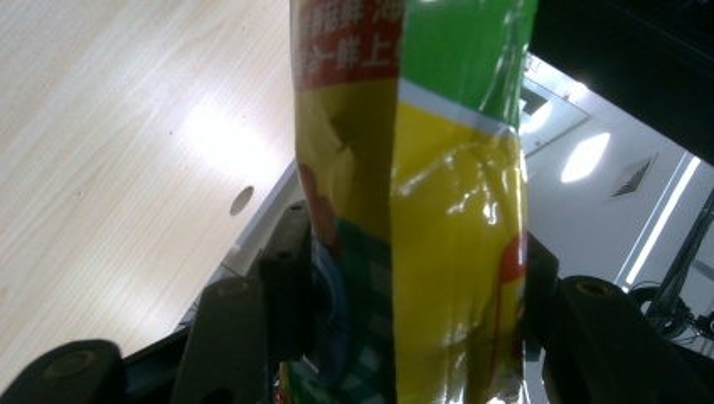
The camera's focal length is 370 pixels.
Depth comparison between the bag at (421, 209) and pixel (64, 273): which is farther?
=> Pixel (64, 273).
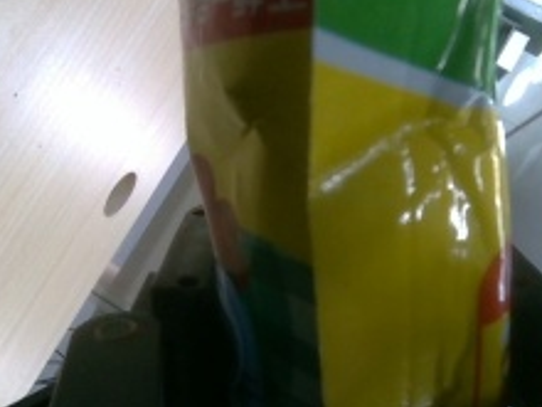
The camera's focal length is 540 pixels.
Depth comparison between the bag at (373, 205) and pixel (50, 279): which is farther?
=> Pixel (50, 279).
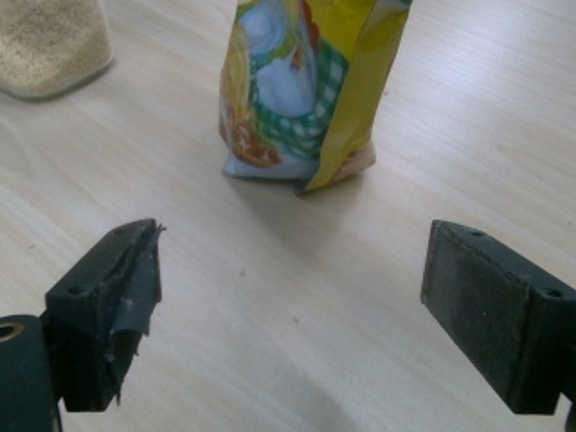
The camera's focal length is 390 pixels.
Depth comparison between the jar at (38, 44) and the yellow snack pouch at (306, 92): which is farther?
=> The jar.
